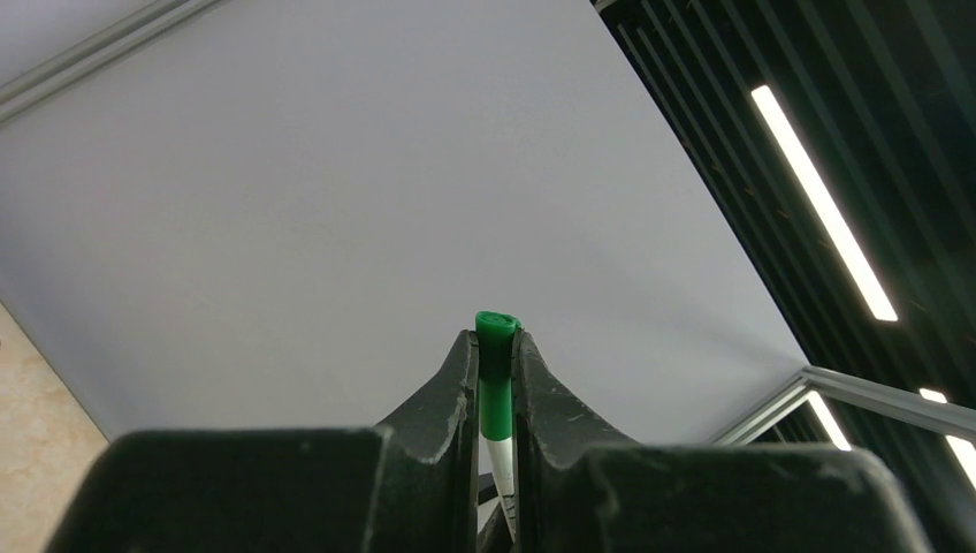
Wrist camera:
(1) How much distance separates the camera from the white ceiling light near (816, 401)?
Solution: Around 132.7 in.
